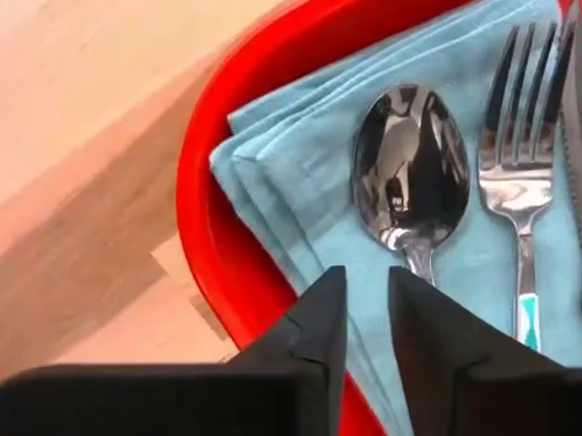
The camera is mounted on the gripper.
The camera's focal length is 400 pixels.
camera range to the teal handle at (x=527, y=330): 16 cm.
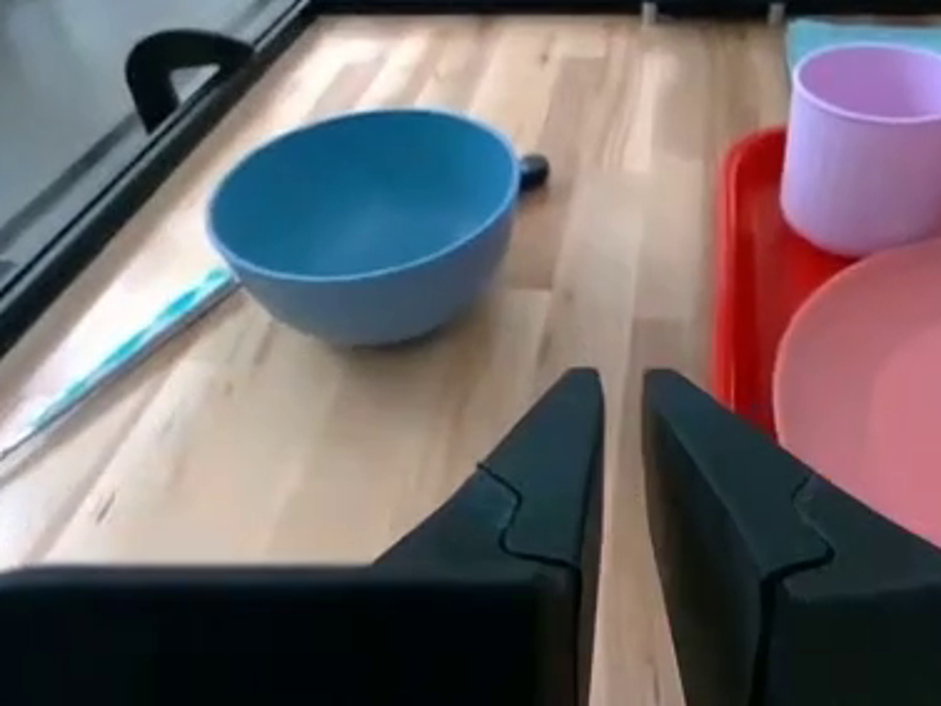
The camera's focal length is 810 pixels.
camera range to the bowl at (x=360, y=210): 46 cm.
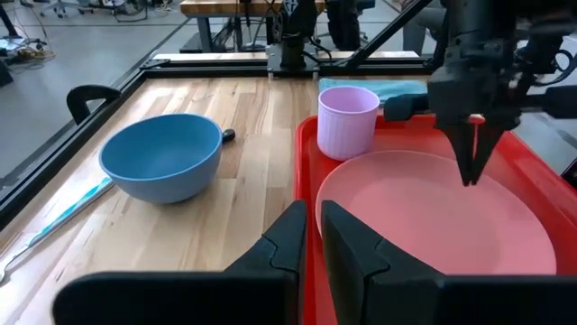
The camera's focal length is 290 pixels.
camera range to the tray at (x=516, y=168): 42 cm.
